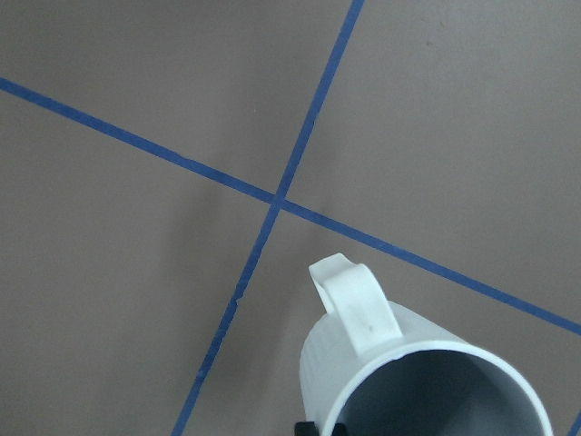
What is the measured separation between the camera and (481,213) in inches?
16.21

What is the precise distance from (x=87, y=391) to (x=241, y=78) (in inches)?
13.12

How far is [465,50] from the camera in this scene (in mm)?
390

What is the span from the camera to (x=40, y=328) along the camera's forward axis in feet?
1.31

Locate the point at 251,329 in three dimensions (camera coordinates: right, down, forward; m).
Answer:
(-0.038, 0.106, 0.413)

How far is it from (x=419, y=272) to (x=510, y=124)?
0.17 meters

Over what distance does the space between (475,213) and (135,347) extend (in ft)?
1.16

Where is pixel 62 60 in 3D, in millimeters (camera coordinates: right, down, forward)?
(-200, -140, 368)

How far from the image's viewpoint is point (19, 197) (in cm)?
38.1

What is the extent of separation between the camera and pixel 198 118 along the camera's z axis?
1.255 feet

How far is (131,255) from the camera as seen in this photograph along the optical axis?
1.296 ft

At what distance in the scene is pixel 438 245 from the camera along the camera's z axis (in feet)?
1.36

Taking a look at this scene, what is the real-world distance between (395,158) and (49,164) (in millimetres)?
317

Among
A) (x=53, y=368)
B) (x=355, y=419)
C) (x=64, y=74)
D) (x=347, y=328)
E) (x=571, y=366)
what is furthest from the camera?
(x=571, y=366)

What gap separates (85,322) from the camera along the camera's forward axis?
401 mm

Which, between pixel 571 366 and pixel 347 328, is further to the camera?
pixel 571 366

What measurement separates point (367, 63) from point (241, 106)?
0.12 metres

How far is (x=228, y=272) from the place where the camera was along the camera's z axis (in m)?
0.40

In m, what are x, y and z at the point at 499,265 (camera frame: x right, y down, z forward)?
(0.208, 0.045, 0.420)

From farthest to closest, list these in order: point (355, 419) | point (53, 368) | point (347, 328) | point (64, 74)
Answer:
point (53, 368) → point (64, 74) → point (355, 419) → point (347, 328)

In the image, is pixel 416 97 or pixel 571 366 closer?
pixel 416 97

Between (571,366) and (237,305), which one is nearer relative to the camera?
(237,305)
